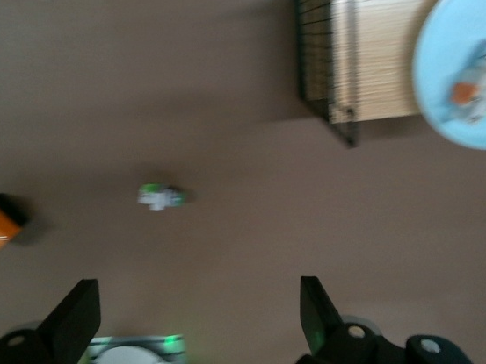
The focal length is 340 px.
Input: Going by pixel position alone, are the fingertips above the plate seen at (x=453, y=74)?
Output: No.
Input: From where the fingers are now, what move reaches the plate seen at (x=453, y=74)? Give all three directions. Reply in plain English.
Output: To get to the plate: 9.4 in to the right, 5.1 in up and 7.2 in forward.
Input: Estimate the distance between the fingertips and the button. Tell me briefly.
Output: That's about 12.8 in.
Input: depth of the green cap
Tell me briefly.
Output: It's 21.2 in away.
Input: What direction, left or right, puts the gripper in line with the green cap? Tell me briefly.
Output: Going by the photo, left.
